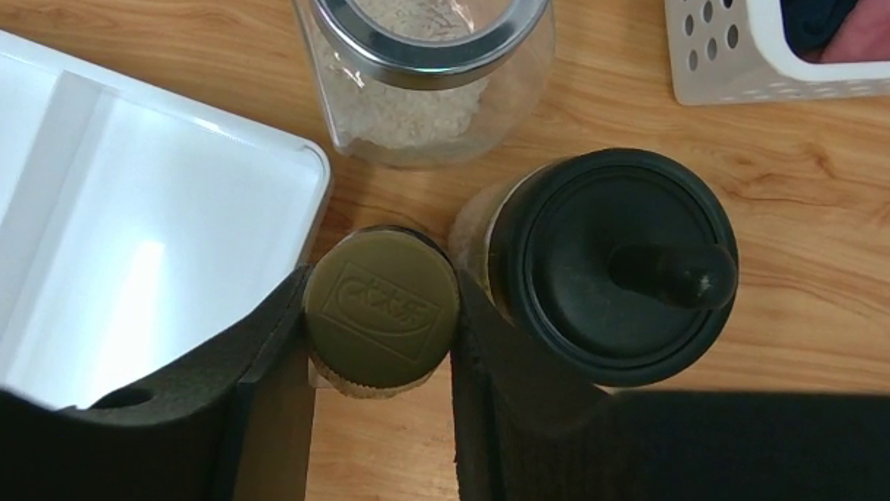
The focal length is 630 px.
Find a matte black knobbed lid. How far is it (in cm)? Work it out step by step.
Location: (610, 244)
Endpoints: (522, 184), (717, 334)
Size in the image = sqrt((717 - 522)^2 + (334 - 184)^2) = 246 px
Real size ≈ 6.2 cm
Depth = focal length * real size / size in the image = 630 * 6.2 / 246 = 15.9 cm
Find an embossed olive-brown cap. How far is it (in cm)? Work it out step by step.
Location: (382, 284)
Endpoints: (373, 228), (392, 395)
Size in the image = sqrt((392 - 373)^2 + (395 - 228)^2) = 168 px
Real size ≈ 3.0 cm
Depth = focal length * real size / size in the image = 630 * 3.0 / 168 = 11.2 cm
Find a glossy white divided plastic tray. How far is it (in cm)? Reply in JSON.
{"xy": [56, 218], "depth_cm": 25.3}
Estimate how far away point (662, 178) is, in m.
0.159
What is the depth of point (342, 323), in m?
0.112
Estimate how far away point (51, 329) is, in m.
0.250
